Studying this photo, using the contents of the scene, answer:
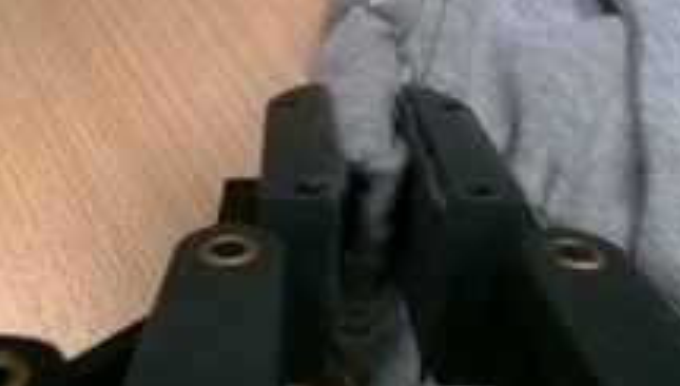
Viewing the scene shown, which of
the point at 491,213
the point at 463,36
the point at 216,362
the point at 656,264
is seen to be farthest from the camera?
the point at 463,36

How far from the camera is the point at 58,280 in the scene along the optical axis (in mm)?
106

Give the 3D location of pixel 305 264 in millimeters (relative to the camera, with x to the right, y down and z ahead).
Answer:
(-4, 8, 78)

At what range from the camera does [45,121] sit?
0.382ft

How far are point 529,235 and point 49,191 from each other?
77 millimetres

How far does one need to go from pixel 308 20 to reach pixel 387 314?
6.2cm

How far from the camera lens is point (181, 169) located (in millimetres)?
116

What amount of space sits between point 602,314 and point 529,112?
0.053 m

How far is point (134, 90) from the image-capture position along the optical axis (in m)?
0.121

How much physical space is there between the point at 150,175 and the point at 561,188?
0.215ft

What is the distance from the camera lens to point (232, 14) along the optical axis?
0.431 ft

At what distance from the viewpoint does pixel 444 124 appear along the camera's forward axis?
9.2cm

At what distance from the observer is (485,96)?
0.115m

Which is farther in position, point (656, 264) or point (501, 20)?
point (501, 20)

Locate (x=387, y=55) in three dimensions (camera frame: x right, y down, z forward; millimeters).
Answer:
(8, -23, 114)

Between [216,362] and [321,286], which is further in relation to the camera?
[321,286]

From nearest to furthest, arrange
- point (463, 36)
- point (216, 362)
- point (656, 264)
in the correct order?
point (216, 362)
point (656, 264)
point (463, 36)

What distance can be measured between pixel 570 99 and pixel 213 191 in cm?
6.1

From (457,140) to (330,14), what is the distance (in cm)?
4.8

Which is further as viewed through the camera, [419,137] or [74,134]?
[74,134]

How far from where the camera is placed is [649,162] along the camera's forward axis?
0.105 meters

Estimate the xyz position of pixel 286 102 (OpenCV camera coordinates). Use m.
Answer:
(-0.008, -0.013, 0.099)

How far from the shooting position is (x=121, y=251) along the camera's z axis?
109mm
